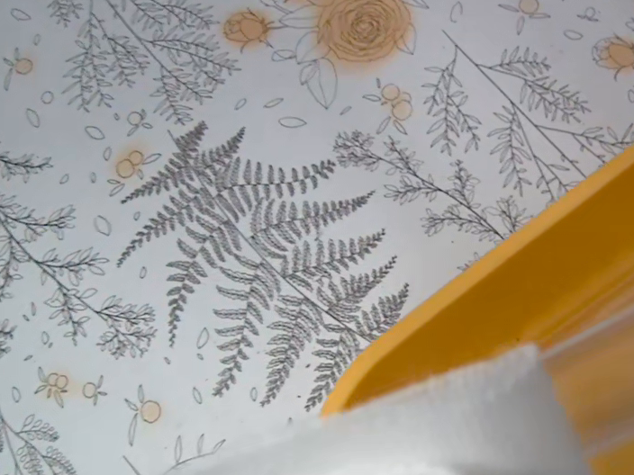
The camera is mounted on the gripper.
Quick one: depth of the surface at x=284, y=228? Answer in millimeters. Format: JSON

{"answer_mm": 271}

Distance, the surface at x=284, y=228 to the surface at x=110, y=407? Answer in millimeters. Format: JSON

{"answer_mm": 97}

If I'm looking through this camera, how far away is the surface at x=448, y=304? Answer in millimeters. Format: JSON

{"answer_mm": 171}

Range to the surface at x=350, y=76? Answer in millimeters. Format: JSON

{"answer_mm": 295}

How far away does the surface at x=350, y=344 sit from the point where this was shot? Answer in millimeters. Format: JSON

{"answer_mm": 243}

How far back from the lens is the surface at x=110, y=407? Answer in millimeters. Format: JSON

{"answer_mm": 258}

